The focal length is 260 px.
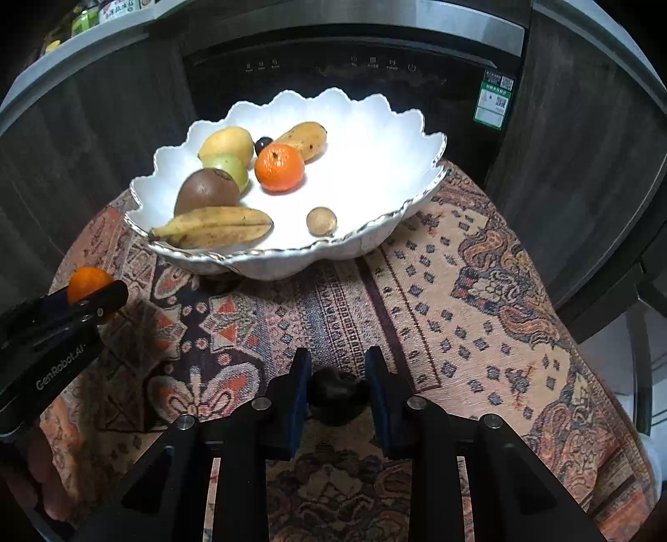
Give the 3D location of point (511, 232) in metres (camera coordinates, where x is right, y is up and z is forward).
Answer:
(0.175, 0.055, 0.212)

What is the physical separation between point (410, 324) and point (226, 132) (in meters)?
0.259

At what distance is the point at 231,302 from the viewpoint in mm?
180

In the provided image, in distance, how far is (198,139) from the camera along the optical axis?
23.6cm

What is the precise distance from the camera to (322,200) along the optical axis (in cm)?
22.7

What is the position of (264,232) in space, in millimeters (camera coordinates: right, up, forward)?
(-57, 43, 196)

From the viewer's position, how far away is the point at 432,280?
18.3cm

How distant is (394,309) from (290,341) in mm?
72

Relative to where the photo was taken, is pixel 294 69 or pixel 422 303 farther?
pixel 294 69

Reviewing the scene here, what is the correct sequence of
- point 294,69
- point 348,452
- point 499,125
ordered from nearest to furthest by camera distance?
point 348,452 → point 499,125 → point 294,69

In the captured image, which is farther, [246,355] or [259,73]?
[259,73]

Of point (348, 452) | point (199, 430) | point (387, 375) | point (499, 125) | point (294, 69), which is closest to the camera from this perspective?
point (199, 430)

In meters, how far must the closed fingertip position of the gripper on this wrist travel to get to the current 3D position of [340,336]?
0.034

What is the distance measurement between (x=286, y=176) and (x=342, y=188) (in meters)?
0.054

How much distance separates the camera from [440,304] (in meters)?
0.172

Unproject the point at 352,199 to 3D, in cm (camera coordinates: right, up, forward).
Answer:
(1.4, 7.8, 22.3)

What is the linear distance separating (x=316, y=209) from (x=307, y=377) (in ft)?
0.426

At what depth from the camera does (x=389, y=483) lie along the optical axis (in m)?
0.111

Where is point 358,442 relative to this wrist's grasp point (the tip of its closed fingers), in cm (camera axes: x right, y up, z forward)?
(1.1, -5.1, -0.3)

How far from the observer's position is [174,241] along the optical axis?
0.428ft

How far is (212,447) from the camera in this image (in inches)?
2.41

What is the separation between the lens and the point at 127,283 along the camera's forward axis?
192 mm

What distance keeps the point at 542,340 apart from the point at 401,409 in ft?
0.501

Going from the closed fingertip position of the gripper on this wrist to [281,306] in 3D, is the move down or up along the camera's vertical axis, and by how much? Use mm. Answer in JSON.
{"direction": "up", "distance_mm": 23}

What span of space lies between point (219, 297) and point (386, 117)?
0.248m

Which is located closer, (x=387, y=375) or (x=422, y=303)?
(x=387, y=375)

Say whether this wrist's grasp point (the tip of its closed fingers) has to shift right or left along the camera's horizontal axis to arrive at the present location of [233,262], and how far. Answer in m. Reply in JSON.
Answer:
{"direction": "left", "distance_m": 0.050}
